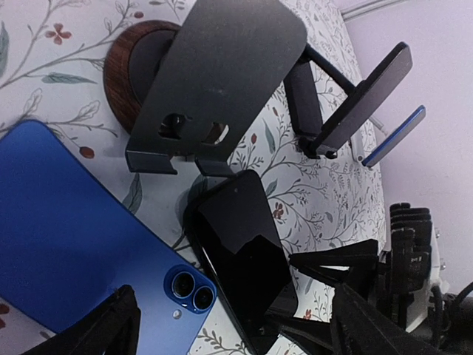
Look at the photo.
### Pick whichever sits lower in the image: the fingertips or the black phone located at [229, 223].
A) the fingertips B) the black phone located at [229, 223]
A

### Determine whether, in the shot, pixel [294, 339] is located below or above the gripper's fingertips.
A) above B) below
B

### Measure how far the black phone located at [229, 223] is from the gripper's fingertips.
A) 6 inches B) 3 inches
B

